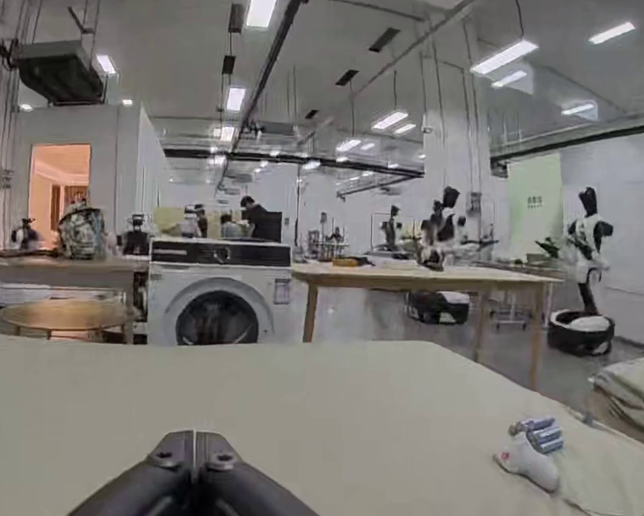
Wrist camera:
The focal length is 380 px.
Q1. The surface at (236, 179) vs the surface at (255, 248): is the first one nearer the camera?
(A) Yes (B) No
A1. B

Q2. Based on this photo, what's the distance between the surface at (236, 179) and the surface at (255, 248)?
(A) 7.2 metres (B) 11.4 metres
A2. A

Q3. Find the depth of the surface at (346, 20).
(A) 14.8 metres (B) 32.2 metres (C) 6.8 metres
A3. C

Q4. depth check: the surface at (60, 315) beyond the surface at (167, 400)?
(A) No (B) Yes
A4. B

